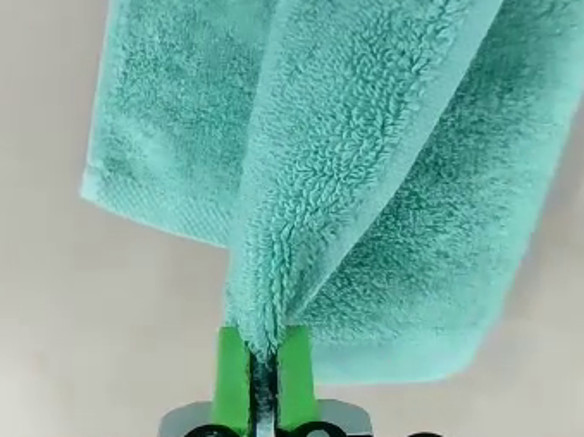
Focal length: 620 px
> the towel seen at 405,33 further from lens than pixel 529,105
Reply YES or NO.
NO
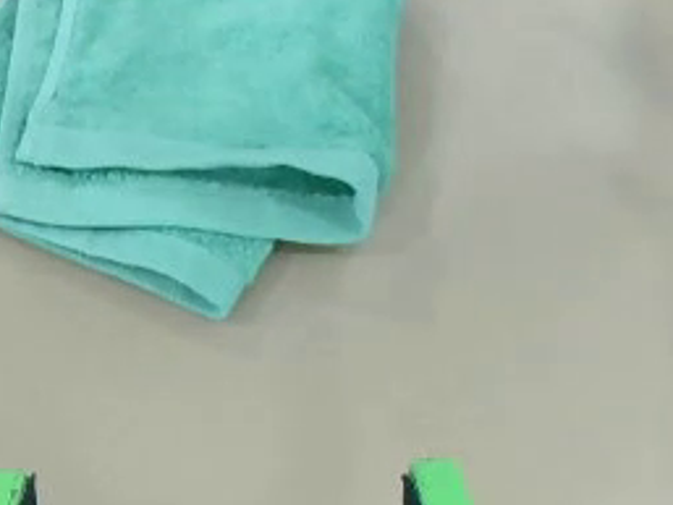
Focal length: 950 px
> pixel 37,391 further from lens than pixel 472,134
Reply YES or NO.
NO
